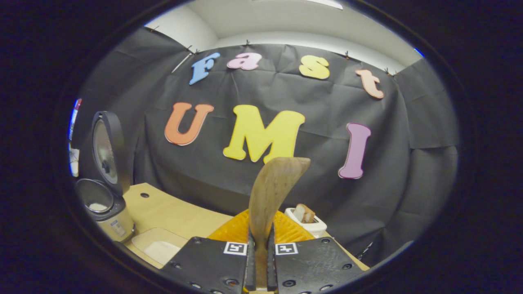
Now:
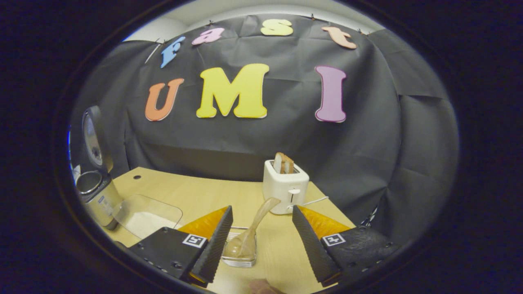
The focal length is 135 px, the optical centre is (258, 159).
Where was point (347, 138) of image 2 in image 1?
[360, 192]
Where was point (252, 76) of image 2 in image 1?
[287, 126]
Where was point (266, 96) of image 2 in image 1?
[297, 150]
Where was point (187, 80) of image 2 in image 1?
[218, 110]
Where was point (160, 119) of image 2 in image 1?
[181, 144]
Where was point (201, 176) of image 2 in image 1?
[214, 213]
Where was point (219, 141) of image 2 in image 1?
[243, 184]
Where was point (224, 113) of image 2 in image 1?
[254, 159]
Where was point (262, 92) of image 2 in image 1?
[295, 146]
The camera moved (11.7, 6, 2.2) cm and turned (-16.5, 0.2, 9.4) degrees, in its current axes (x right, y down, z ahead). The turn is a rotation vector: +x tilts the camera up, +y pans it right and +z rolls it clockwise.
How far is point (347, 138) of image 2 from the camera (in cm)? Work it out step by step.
Match in image 1: (360, 192)
Lens distortion: too large to triangulate
Estimated depth ≈ 51.6 cm
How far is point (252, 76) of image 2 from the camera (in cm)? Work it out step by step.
Match in image 1: (287, 126)
Lens distortion: too large to triangulate
Estimated depth ≈ 50.8 cm
